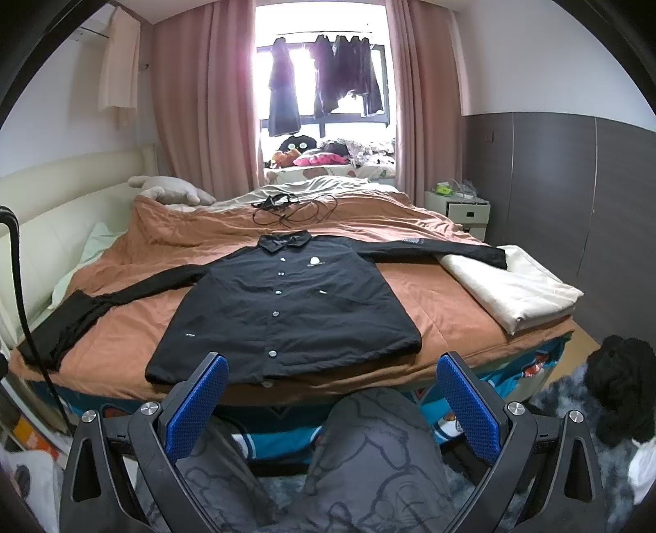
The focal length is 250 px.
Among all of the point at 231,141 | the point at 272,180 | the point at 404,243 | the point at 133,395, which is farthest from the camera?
the point at 272,180

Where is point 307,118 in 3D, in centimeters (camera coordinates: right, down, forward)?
(-24.9, -171.5, 224.3)

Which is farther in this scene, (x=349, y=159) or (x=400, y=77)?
(x=349, y=159)

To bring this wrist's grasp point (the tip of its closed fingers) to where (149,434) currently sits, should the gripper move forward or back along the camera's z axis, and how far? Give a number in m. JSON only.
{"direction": "back", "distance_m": 0.076}

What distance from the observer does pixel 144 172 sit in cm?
143.7

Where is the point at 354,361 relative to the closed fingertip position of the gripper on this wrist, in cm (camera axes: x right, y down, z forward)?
(3.2, 7.7, 22.2)

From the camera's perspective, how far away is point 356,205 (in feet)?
3.67

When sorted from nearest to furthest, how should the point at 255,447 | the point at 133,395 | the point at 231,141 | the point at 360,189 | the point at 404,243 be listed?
the point at 133,395, the point at 255,447, the point at 404,243, the point at 360,189, the point at 231,141

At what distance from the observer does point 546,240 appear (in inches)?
43.97

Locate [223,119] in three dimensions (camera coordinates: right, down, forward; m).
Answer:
(-0.791, -1.200, 1.455)

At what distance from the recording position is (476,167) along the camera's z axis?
5.453 feet

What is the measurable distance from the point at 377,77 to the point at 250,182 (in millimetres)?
1552

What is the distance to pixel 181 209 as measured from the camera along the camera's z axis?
1.15 m

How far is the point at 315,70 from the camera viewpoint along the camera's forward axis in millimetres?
1707

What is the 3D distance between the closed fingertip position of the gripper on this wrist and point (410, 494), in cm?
20.1

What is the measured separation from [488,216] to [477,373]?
1.63 m

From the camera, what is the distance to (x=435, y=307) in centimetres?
48.1

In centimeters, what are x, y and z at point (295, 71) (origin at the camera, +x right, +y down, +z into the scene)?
(-33.7, -196.8, 173.9)

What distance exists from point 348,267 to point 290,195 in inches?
26.54

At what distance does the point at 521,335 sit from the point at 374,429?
1.174ft

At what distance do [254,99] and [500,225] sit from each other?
203.1cm

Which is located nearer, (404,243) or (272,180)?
(404,243)

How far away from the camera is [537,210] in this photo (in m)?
1.15

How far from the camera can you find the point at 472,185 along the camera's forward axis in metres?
1.74

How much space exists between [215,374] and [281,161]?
2.26 m

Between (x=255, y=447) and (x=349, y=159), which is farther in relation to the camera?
(x=349, y=159)

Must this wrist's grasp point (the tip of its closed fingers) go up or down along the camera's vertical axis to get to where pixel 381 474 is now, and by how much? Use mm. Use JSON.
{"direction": "down", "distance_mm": 169}
